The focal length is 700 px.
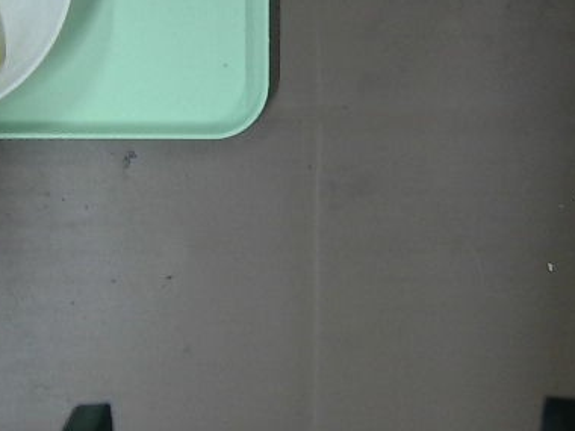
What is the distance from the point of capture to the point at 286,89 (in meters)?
0.439

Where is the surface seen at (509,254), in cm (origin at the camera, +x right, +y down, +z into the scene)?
(14.6, 2.6, 47.0)

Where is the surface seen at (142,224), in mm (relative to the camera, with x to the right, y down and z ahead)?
(-94, 6, 454)

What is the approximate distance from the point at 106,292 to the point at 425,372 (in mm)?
221

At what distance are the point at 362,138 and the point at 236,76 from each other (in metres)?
0.089

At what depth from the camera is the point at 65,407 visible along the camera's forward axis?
0.480m

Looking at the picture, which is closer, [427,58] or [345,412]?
[427,58]

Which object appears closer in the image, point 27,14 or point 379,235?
point 27,14

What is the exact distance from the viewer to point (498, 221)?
46.5cm

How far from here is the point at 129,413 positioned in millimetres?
483

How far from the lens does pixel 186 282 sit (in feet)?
1.523

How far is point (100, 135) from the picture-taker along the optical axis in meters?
0.432

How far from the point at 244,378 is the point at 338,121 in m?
0.184

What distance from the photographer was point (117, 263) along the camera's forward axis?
0.459 meters

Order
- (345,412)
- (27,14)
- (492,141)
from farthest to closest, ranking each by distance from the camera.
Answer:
(345,412), (492,141), (27,14)

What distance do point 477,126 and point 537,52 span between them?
0.059 m

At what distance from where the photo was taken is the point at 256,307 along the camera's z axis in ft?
1.544

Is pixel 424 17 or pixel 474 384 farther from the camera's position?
pixel 474 384

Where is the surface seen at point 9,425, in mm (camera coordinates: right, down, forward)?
(-188, 142, 481)

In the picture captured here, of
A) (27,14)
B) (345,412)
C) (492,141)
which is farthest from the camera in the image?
(345,412)

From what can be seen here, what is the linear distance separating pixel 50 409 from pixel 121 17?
0.265 meters

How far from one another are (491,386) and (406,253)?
112mm

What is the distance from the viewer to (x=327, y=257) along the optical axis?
0.465m
